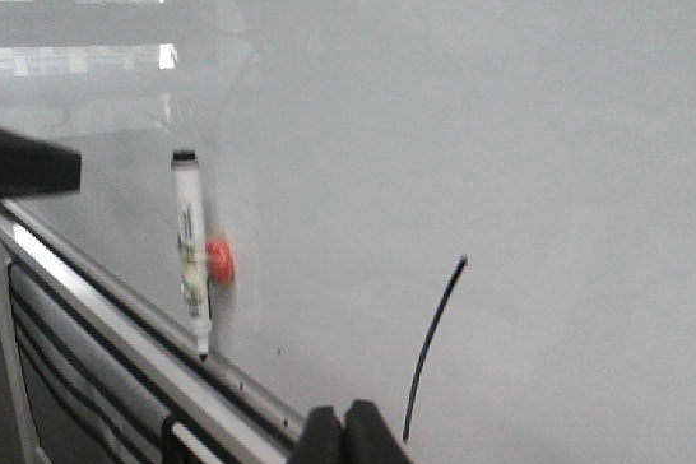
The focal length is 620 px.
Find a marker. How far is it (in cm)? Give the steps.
Pixel: (182, 166)
Endpoints: (184, 151), (201, 358)
Span in the image = √((201 − 184)² + (358 − 151)²) = 208 px
Actual span ≈ 12.8 cm
Depth = focal length × actual span ÷ span in the image = 620 × 12.8 ÷ 208 = 38.2 cm
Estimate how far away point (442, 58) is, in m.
0.233
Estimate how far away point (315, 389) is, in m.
0.343
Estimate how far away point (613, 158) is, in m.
0.197
